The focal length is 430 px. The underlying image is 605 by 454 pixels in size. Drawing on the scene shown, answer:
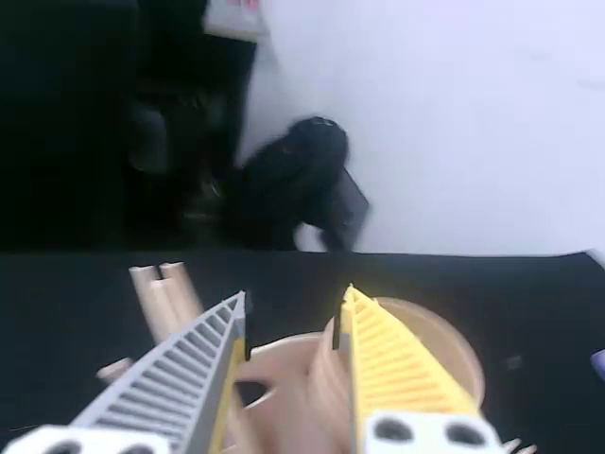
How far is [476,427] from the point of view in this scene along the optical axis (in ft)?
0.246

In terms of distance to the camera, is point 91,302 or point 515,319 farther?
point 515,319

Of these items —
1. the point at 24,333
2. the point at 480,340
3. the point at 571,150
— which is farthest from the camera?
the point at 571,150

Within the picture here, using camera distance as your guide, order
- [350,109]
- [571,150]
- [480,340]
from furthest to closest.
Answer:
[350,109] → [571,150] → [480,340]

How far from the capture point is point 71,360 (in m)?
0.365

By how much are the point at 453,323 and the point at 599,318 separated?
0.745 feet

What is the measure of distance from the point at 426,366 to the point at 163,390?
5.5 centimetres

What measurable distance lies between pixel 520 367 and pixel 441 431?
1.542 feet

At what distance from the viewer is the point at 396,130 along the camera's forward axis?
0.859 metres

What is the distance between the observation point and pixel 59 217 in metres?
0.682

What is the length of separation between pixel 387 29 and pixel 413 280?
53.3 centimetres

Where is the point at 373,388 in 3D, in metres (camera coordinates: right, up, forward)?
(0.017, -0.034, 0.089)

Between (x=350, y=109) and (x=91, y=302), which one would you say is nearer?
(x=91, y=302)

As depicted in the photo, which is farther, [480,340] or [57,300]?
[480,340]

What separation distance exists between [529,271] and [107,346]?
1.810ft

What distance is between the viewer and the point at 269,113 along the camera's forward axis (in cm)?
120.8

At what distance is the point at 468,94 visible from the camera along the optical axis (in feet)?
2.348

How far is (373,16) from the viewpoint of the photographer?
85.9 cm

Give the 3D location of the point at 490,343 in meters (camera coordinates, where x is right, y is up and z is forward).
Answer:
(0.224, -0.138, 0.487)

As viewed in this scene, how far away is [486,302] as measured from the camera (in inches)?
21.29

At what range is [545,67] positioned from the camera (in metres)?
0.606

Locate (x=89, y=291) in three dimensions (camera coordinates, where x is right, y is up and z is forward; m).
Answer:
(-0.199, -0.069, 0.424)

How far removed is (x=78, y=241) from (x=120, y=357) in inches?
16.68
